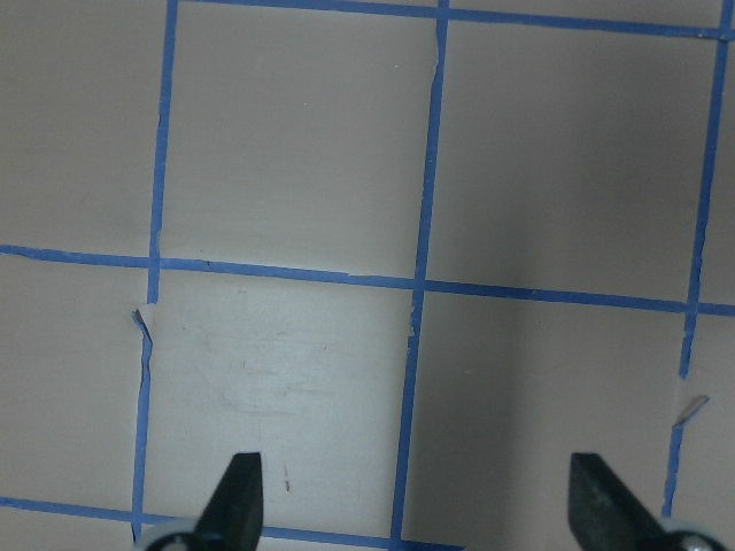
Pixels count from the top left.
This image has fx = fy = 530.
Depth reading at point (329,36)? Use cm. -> 46.7
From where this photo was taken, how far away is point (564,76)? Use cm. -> 46.3
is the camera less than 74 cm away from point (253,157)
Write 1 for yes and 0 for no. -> 1
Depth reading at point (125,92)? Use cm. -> 47.5
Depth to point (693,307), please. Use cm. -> 47.0
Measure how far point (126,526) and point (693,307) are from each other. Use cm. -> 55.2
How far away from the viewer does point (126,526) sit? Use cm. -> 49.4
